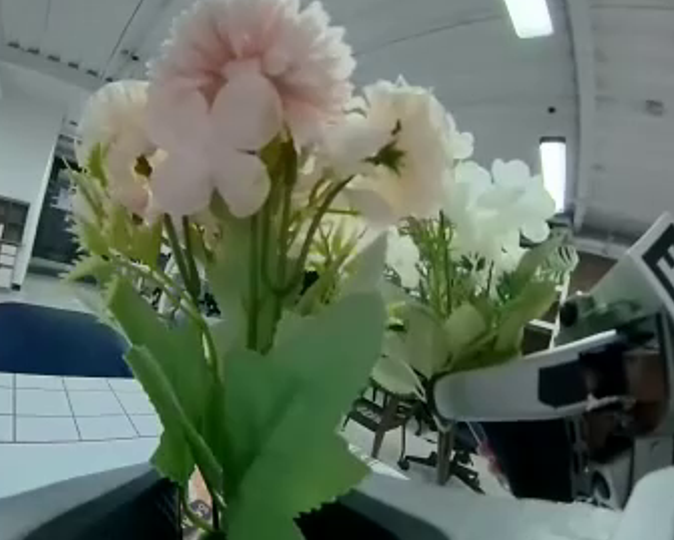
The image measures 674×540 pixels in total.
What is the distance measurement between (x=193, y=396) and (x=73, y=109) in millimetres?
5059

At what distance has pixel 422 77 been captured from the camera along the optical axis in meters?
2.426

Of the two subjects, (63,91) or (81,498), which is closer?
(81,498)

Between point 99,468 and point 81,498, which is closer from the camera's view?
point 81,498

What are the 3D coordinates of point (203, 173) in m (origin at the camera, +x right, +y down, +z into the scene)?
(-0.037, -0.029, 0.080)

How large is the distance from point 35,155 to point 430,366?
485.2 cm

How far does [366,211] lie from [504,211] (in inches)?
5.33

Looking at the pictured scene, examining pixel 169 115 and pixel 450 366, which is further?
pixel 450 366

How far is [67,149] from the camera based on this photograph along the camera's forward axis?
3129mm

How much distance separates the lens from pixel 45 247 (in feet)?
9.635

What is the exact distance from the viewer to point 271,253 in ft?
0.304

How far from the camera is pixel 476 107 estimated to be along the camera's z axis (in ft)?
8.522

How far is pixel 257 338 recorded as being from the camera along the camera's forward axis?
8.9 cm

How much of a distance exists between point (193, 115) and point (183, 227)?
0.035 meters

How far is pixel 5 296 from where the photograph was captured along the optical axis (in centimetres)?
211.9

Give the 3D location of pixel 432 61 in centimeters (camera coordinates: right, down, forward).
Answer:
(80.9, -157.6, 222.9)

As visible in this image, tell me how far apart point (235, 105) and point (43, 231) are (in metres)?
4.860

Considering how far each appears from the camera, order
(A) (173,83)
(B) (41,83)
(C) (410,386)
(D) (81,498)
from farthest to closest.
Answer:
(B) (41,83) → (C) (410,386) → (A) (173,83) → (D) (81,498)

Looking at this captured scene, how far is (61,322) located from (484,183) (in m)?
0.636

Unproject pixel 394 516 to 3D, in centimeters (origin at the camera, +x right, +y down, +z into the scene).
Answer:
(1.9, 6.0, 6.5)

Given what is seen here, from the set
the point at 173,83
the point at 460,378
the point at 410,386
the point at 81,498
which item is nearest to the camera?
the point at 81,498

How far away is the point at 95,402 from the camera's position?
27.8 centimetres

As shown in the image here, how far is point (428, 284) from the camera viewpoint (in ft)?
0.690
